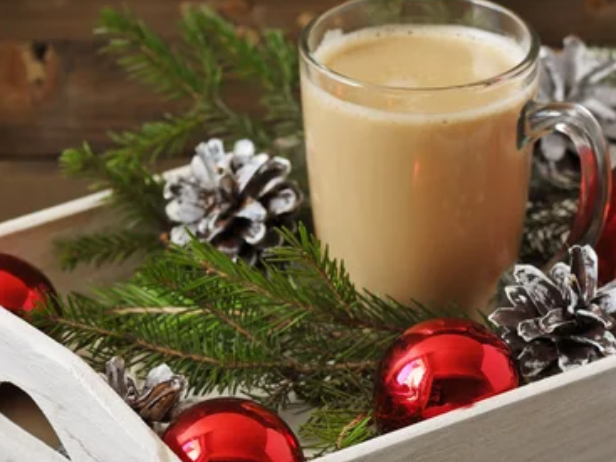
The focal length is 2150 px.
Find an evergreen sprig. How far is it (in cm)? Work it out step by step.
Location: (245, 325)
Opposite edges: (37, 315), (437, 315)
Apparent size = 437 - 37 = 400 px
Real size ≈ 13.9 cm
Distance = focal length * real size / apparent size = 2150 * 13.9 / 400 = 74.7 cm
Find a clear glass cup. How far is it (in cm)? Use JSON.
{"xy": [432, 153], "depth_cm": 76.3}
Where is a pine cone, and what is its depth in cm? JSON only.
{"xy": [568, 316], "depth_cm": 74.2}
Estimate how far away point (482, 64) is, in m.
0.803
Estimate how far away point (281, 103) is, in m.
0.904
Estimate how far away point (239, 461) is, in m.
0.691
